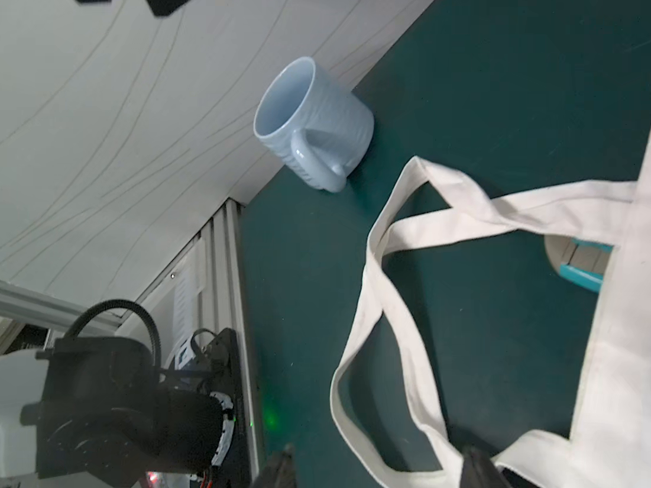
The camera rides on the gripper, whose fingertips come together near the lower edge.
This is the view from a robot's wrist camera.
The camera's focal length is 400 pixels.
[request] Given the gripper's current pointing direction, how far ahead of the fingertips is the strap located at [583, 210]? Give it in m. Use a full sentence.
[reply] The gripper's remaining advance to be level with the strap located at [583, 210] is 0.167 m.
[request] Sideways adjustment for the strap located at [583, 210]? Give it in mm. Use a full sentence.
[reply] For the fingers to line up with the strap located at [583, 210], the hand should shift 134 mm to the right.
